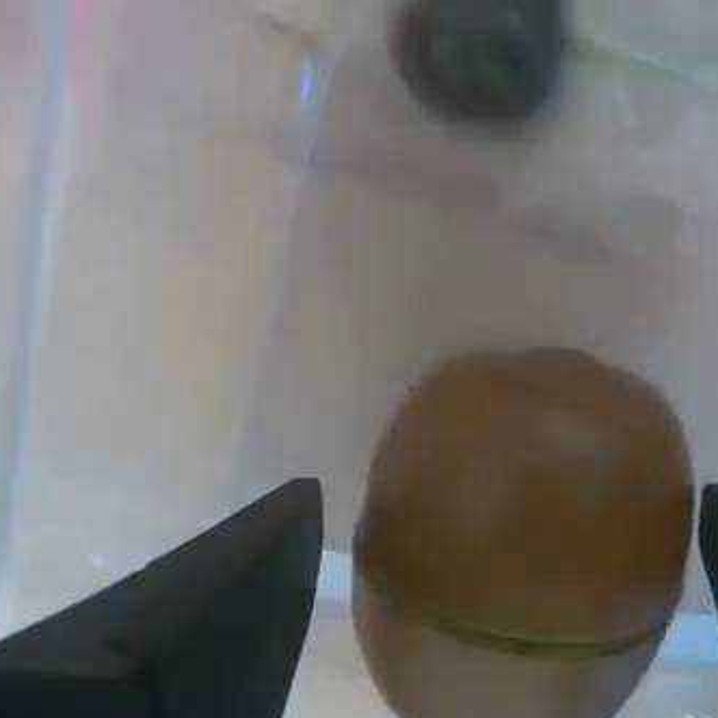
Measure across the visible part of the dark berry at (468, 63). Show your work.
Real size ≈ 2.7 cm
Endpoints: (396, 63), (561, 63)
Size in pixels = 561 - 396 = 165 px
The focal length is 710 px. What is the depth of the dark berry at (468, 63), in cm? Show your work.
Distance = focal length × real size / size in pixels = 710 × 2.7 / 165 = 11.6 cm
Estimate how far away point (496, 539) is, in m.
0.096
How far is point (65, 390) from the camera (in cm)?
12.6
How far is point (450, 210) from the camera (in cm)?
12.1
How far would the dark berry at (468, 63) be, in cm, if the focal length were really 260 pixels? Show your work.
Distance = focal length × real size / size in pixels = 260 × 2.7 / 165 = 4.3 cm
